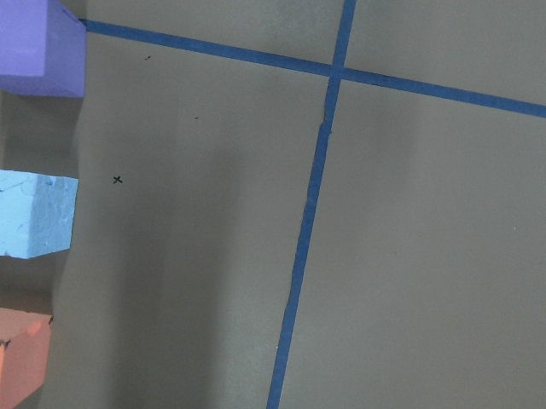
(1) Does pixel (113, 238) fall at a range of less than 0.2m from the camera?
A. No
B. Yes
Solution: A
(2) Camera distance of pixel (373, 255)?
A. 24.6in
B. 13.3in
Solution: B
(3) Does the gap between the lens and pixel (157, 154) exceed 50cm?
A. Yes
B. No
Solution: B
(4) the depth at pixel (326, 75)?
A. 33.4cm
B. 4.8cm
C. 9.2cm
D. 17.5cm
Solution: A
